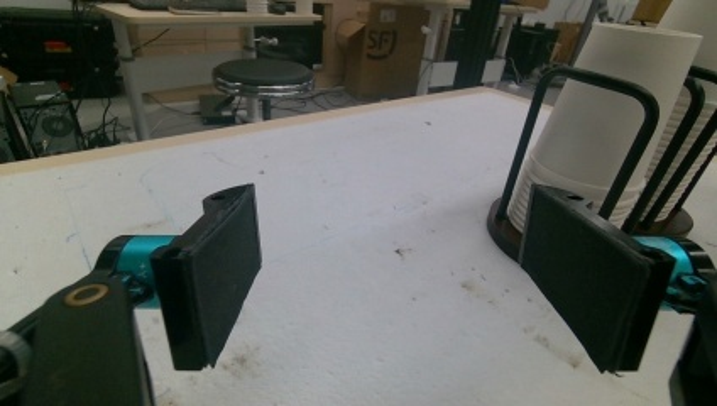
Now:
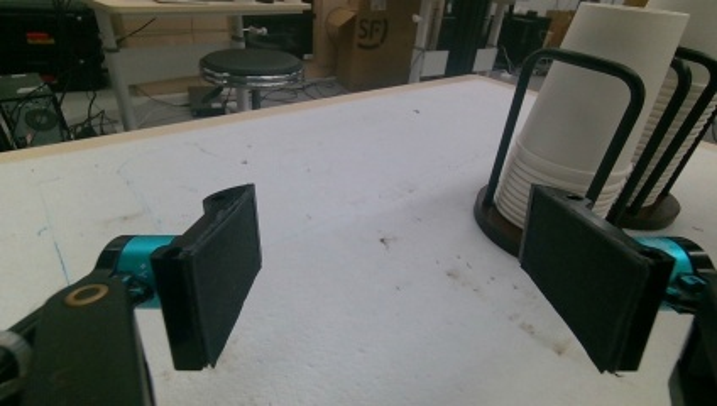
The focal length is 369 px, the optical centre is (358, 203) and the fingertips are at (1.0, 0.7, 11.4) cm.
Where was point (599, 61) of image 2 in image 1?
[612, 80]
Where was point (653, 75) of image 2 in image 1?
[667, 93]
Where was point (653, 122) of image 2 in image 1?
[667, 139]
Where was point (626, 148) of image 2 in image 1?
[640, 164]
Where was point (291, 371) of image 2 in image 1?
[312, 378]
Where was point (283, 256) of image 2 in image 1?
[301, 265]
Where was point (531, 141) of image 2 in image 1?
[545, 156]
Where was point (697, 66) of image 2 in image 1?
[710, 85]
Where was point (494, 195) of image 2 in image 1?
[507, 208]
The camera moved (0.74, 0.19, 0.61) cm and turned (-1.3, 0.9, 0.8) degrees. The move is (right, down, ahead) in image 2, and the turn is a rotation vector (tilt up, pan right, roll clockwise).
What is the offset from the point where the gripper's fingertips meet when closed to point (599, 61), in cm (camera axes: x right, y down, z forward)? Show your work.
In image 1: (612, 80)
Lens distortion: small
Without the rotation = (612, 80) rotated by (1.3, -0.9, -0.8) degrees = (604, 68)
Parallax in y = 68 - 61 = 7 px, too small to triangulate
Depth: about 18.5 cm
Right of the camera = (x - centre x) * depth / focal length = (599 - 358) * 18.5 / 369 = 12.1 cm
Down from the camera = (y - centre y) * depth / focal length = (61 - 203) * 18.5 / 369 = -7.1 cm
From the fingertips = (right, down, depth) - fingertips = (12.1, -7.1, 18.5) - (1.0, 0.7, 11.4) = (11.1, -7.8, 7.1) cm
Between the fingers? no
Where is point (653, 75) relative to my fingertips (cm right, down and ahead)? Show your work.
In image 1: (667, 93)
Lens distortion: small
Without the rotation = (667, 93) rotated by (1.3, -0.9, -0.8) degrees = (658, 81)
Parallax in y = 81 - 75 = 6 px, too small to triangulate
Depth: about 20.2 cm
Right of the camera: about 16.4 cm
Down from the camera: about -7.1 cm
From the fingertips = (right, down, depth) - fingertips = (16.4, -7.1, 20.2) - (1.0, 0.7, 11.4) = (15.4, -7.8, 8.8) cm
Between the fingers? no
